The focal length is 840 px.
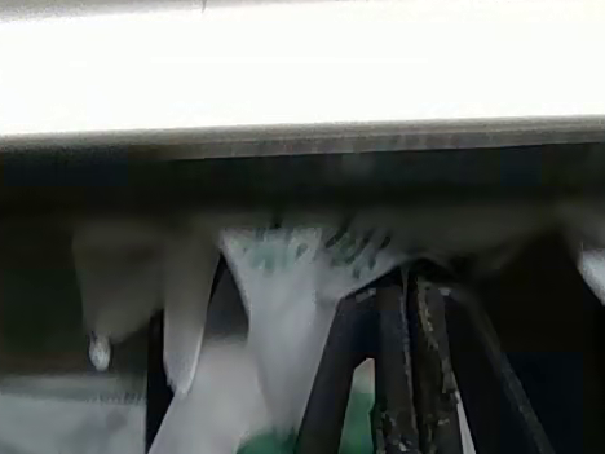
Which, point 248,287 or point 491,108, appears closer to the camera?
point 491,108

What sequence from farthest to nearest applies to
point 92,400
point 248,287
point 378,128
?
point 92,400, point 248,287, point 378,128

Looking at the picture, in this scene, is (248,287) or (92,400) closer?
(248,287)

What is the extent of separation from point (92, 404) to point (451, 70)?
0.088 m

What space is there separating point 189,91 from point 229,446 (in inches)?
2.36

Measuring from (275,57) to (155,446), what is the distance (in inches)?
2.84

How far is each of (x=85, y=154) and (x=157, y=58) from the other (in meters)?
0.015

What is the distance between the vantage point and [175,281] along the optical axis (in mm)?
134

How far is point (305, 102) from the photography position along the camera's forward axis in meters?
0.103

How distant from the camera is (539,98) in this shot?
0.334ft

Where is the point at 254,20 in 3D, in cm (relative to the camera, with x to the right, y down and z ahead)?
(-0.6, -2.4, 10.5)

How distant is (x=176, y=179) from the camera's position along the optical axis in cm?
10.1

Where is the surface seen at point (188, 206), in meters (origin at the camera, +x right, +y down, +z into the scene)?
(-0.014, -0.002, 0.103)

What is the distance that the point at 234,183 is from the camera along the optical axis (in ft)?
0.330

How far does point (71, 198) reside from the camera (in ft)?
0.339

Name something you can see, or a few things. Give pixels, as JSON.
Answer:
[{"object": "green label", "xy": [265, 444]}]

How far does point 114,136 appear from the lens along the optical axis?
0.339ft

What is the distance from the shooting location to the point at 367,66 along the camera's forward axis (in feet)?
0.340
